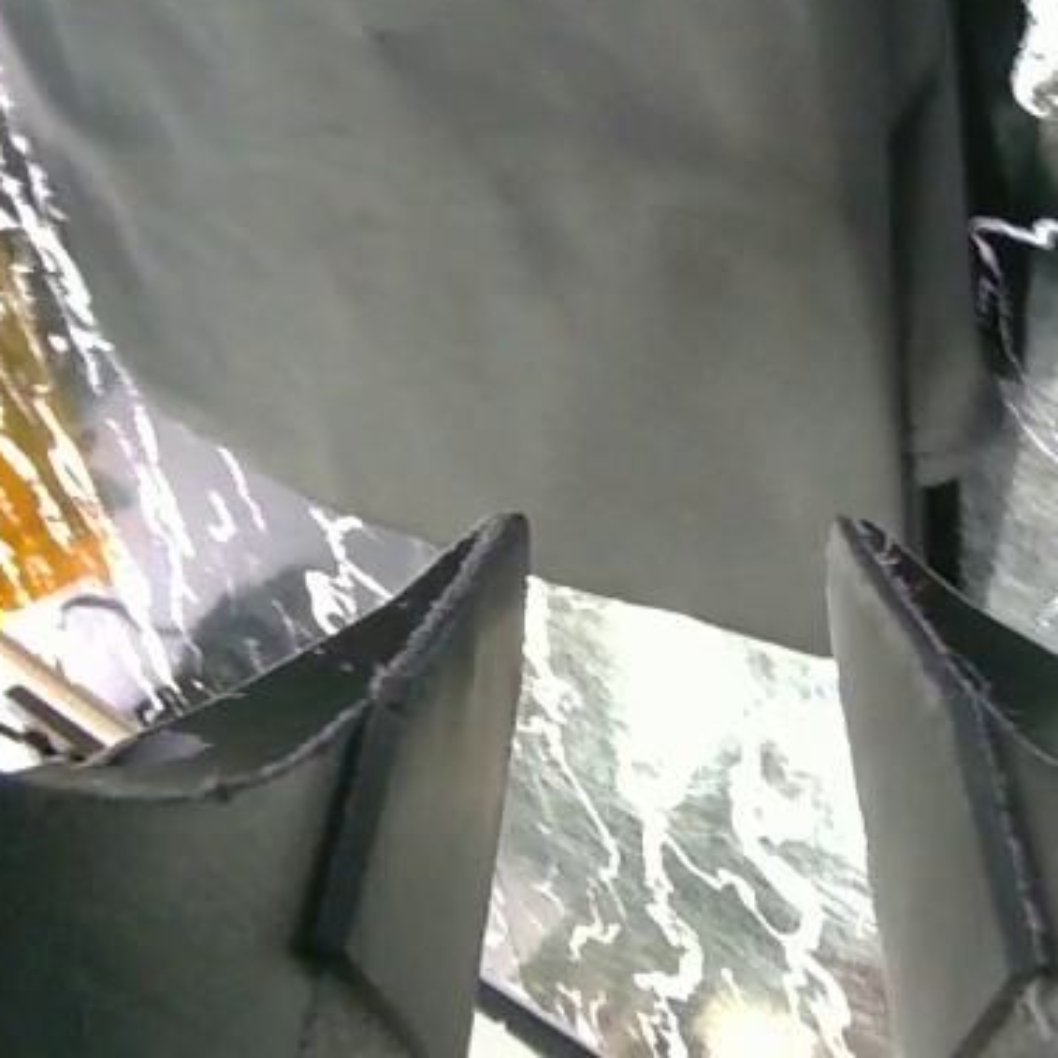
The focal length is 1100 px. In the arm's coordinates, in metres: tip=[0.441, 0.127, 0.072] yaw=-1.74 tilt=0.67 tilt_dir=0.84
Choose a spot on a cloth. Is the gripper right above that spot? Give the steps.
Cloth: pixel (486, 88)
Going straight down, the gripper lands at: (847, 379)
Offset right in the picture ≈ -0.068 m
Offset up in the picture ≈ 0.042 m
Picture right, in the arm's axes = (cos(yaw), sin(yaw)) = (cos(-1.74), sin(-1.74)) = (-0.168, -0.986)
Picture up, in the arm's axes = (-sin(yaw), cos(yaw)) = (0.986, -0.168)
Move = offset right * picture right + offset up * picture up = -0.068 * (-0.168, -0.986) + 0.042 * (0.986, -0.168) = (0.053, 0.060) m
Goal = tip + move = (0.441, 0.127) + (0.053, 0.060) = (0.494, 0.187) m
Distance to move = sqrt(0.053^2 + 0.060^2) = 0.080 m
Lined up (within 0.02 m)? 0.080 >= 0.02, so no
